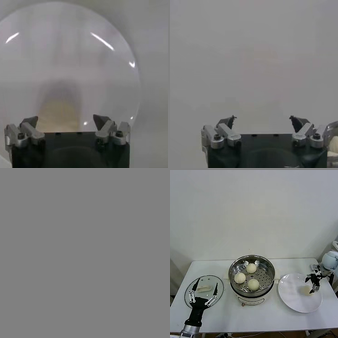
- Identify the one closer to the camera: the bun @ (60, 111) or pixel (114, 151).
- pixel (114, 151)
- how far apart the bun @ (60, 111) and pixel (48, 127)
- about 41 millimetres
- Checking: how far is pixel (158, 153) from my camera right now?
- about 327 millimetres
- Estimate the camera's range to pixel (60, 35).
- about 299 millimetres
- Camera-to-pixel (83, 49) range?
- about 308 millimetres
- Distance from pixel (158, 153) to pixel (114, 151)?
- about 241 millimetres
- What depth does the camera see pixel (55, 14) at?
- about 287 millimetres
